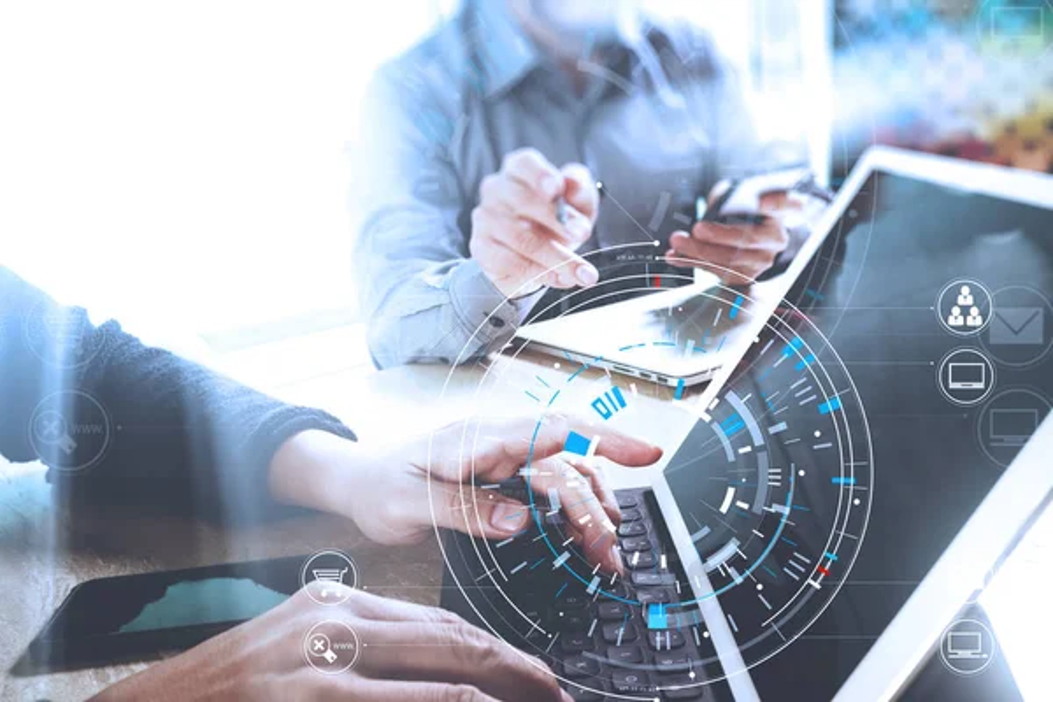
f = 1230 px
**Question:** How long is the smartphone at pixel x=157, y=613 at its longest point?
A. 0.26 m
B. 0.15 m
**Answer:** B. 0.15 m

